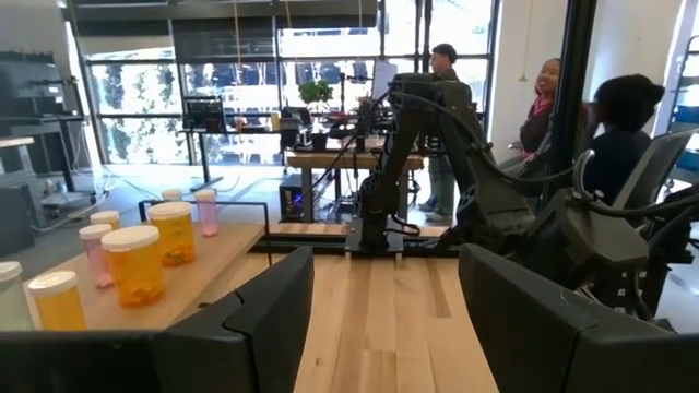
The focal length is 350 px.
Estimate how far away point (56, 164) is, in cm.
367.1
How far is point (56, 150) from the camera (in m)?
3.666
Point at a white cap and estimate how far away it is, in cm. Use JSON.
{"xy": [125, 239], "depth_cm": 31.2}
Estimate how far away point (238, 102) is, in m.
4.209
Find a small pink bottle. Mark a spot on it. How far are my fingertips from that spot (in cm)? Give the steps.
Where the fingertips would meet: at (385, 261), depth ≈ 11.0 cm
Small pink bottle: at (95, 230), depth ≈ 34.8 cm
Forward = object depth - fingertip depth = 34.8 - 11.0 = 23.8 cm
Right of the fingertips ≈ -26.6 cm
Down from the fingertips ≈ 1.2 cm
Distance = √(forward² + right² + down²) = √(23.8² + (-26.6)² + 1.2²) = 35.7 cm
